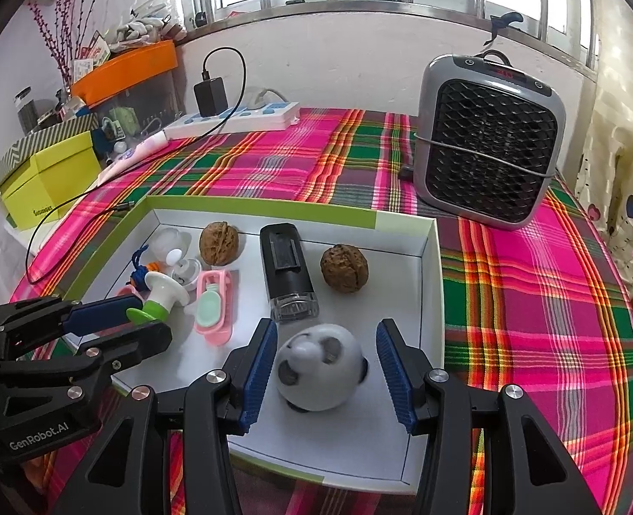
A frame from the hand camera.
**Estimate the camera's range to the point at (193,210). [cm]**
19.8 cm.

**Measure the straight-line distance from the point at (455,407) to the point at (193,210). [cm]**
21.4 cm.

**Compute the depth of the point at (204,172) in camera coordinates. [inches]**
11.3 in.

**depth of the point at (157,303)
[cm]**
13.6 cm.

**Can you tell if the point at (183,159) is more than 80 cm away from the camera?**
No.

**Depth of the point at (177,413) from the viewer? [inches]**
2.5 in.

